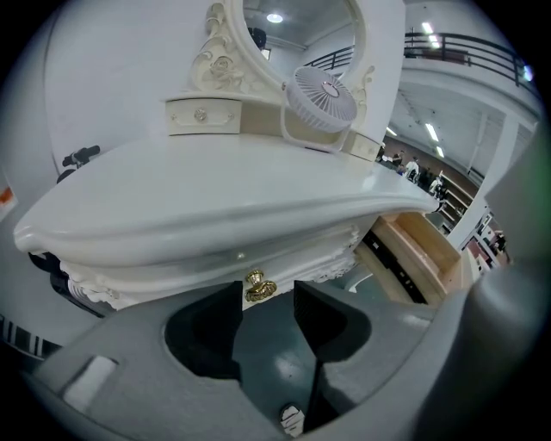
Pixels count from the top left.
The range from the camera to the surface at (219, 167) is 9.2 cm.
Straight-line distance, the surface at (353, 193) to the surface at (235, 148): 13.7 cm.
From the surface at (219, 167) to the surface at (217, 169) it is 0.4 cm.
